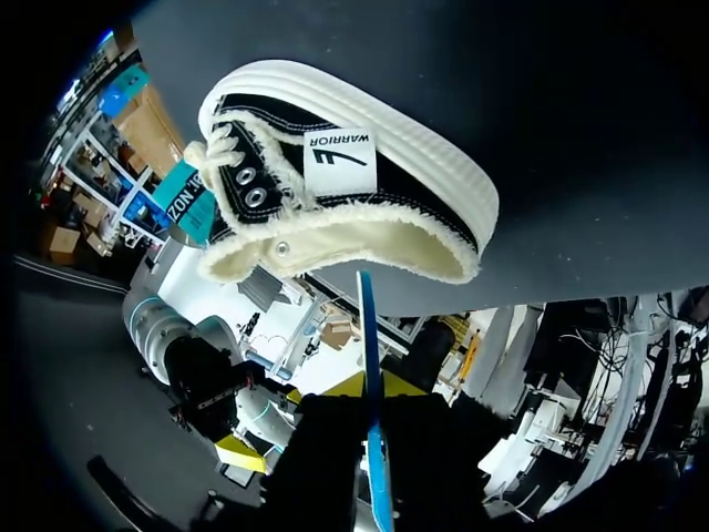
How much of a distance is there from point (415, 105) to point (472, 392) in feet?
4.924

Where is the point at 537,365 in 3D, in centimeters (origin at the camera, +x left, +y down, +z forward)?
(-86.9, 42.7, 91.7)

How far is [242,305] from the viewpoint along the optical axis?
3028 mm

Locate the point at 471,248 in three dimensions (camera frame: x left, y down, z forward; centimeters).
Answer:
(-5.2, -1.7, 11.1)

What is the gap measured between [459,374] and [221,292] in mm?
3663

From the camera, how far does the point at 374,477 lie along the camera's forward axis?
3.00 inches

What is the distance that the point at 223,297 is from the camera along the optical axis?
297.9 centimetres

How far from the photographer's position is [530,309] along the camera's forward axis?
54.54 inches

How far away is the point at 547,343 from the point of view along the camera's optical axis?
0.933 metres

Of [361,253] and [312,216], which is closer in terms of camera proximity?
[312,216]

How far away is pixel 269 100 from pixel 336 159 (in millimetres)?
68

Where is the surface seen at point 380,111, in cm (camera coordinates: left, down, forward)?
(-0.6, -9.5, 10.3)

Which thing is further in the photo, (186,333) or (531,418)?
(531,418)

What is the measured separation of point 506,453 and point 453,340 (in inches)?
131.55

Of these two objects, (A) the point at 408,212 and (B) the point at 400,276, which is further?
(B) the point at 400,276

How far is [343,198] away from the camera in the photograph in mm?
102

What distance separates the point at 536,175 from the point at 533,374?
1.245 m

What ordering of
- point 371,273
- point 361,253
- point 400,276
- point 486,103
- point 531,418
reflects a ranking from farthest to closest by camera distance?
1. point 531,418
2. point 371,273
3. point 400,276
4. point 361,253
5. point 486,103

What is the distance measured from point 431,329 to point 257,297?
222.6 centimetres

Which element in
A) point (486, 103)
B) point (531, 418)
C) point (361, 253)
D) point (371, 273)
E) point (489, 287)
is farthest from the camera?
point (531, 418)

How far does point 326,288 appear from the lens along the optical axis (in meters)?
1.416

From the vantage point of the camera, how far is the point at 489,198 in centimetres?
11.2

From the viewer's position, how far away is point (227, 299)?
2.988 meters
